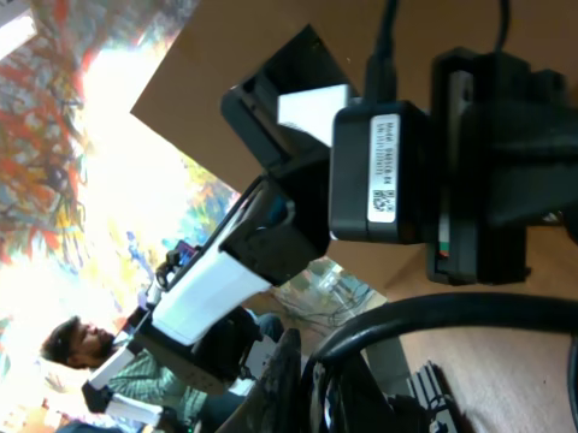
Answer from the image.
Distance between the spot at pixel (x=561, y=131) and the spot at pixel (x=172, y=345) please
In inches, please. 16.0 inches
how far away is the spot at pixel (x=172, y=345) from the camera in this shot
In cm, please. 42.6 centimeters
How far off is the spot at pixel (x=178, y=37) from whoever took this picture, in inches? 35.1 inches
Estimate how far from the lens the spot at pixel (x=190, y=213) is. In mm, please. 2896 millimeters
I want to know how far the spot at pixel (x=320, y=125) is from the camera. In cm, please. 13.6 centimeters
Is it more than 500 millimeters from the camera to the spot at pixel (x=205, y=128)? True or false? true
